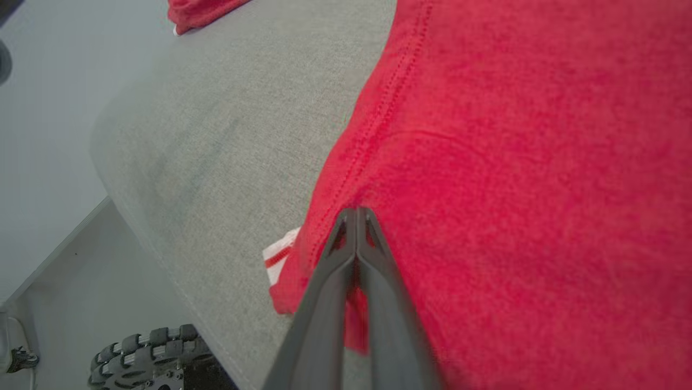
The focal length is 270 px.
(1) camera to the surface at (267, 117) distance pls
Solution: 173 mm
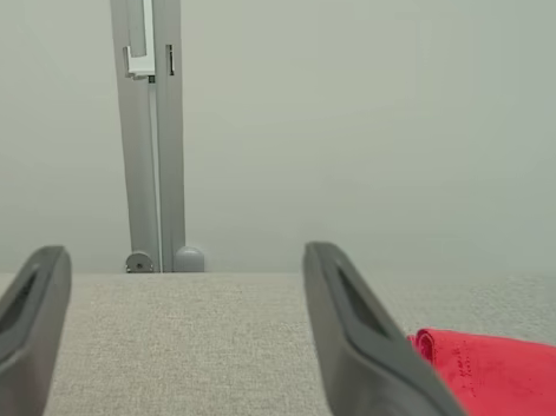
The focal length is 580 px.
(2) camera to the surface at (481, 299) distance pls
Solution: 458 mm
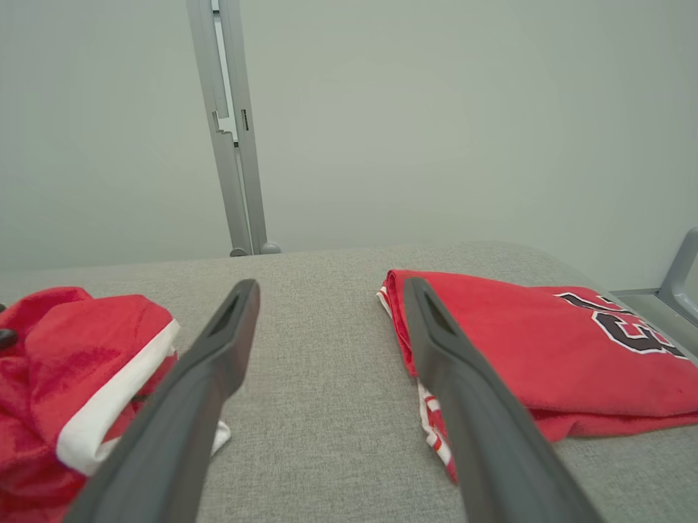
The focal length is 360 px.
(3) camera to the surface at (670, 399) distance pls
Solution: 237 mm
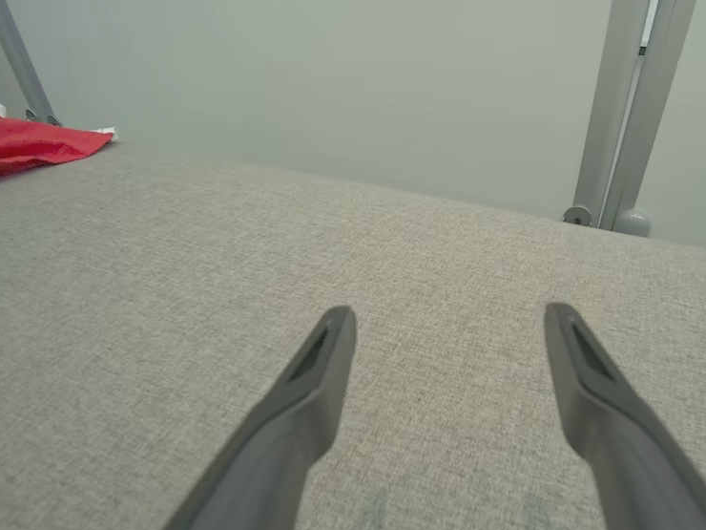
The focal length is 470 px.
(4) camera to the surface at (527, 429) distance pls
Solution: 156 mm
